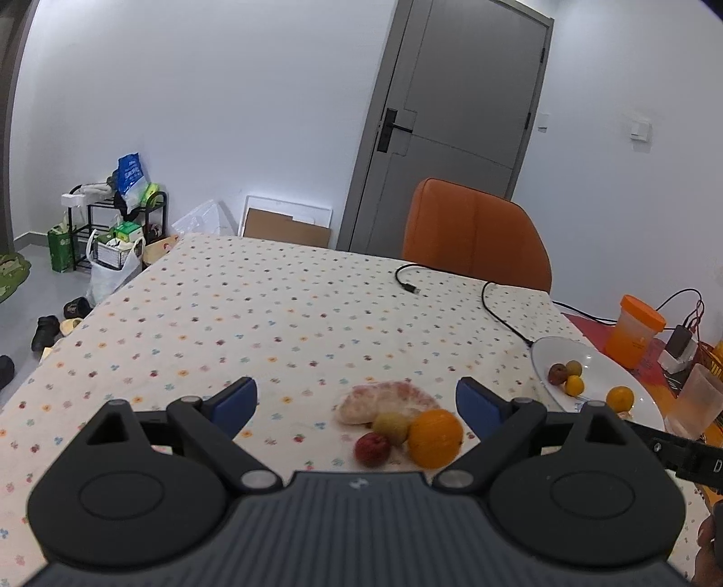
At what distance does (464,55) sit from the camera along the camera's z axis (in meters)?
1.338

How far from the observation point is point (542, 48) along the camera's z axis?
128.9cm

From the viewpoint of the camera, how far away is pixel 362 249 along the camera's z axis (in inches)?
71.40

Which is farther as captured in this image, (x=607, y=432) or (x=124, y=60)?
(x=124, y=60)

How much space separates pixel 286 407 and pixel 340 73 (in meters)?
1.659

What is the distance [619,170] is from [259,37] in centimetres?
172.8

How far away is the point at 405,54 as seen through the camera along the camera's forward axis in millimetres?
1337

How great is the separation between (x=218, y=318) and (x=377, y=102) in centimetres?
153.0

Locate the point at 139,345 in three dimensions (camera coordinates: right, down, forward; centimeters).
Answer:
(-19.8, 3.9, 25.4)

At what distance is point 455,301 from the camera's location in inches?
19.71

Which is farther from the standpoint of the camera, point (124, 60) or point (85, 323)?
point (124, 60)

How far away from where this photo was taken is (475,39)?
4.227 ft

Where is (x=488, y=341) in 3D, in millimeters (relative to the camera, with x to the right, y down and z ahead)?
(168, 51, 412)

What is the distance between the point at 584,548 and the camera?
0.034 m

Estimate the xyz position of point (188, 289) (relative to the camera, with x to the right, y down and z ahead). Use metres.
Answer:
(-0.199, -0.014, 0.358)

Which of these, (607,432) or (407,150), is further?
(407,150)

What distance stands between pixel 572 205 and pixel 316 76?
1345mm

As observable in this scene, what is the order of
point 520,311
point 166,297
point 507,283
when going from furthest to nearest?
point 507,283
point 520,311
point 166,297

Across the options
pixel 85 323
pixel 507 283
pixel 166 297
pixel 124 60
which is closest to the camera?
pixel 85 323

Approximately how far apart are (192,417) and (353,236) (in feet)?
5.709

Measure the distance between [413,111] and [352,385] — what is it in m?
1.604

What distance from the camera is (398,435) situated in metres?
0.222

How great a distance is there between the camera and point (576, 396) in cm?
33.2
